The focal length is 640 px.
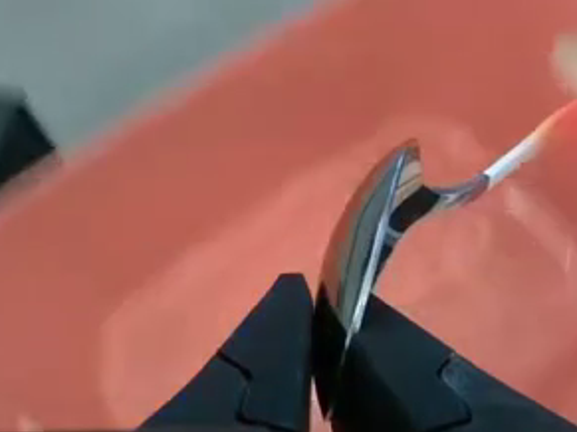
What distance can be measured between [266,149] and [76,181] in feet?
0.329

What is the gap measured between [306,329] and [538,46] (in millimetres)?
247

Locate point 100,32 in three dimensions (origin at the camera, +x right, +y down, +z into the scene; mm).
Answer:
(-409, -397, 1355)

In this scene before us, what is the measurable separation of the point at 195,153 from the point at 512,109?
0.161m

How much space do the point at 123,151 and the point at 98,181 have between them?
0.051ft

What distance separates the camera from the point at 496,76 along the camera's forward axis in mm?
312

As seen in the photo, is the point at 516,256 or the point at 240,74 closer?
the point at 240,74

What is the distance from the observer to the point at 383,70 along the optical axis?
31.6 centimetres

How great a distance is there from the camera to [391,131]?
35.6 cm

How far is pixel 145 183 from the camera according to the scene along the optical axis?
26.0 centimetres

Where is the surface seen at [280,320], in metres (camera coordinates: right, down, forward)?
(-0.001, 0.014, 0.086)

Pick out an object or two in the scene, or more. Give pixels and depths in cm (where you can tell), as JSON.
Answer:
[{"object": "orange bin", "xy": [112, 306], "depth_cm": 30.9}, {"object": "orange-handled spoon", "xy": [387, 207]}, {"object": "orange handle", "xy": [548, 137], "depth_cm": 30.4}]

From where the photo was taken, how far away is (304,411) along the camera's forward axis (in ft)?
0.213

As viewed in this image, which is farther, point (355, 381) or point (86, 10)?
point (86, 10)

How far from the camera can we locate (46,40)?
1.351 meters

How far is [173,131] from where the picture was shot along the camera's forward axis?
24.7 cm

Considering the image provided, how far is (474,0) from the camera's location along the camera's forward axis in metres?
0.287

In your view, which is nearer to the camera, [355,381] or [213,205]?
[355,381]
